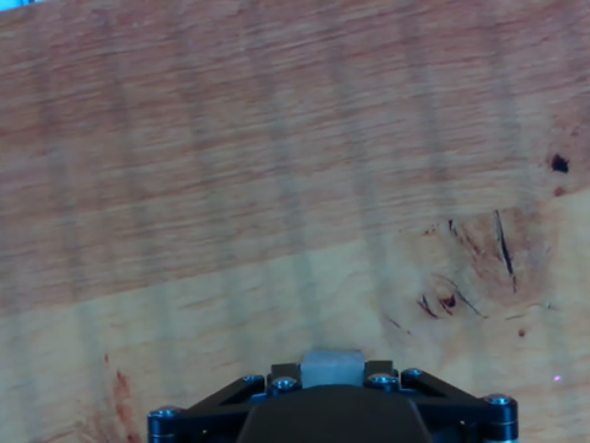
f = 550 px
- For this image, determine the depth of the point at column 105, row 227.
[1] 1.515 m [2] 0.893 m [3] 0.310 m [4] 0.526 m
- 3
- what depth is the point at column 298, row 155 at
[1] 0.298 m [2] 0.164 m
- 1
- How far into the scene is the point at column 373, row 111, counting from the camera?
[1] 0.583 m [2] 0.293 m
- 2
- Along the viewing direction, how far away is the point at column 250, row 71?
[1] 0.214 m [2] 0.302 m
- 2
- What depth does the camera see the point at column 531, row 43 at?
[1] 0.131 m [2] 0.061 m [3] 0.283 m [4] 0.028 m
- 3
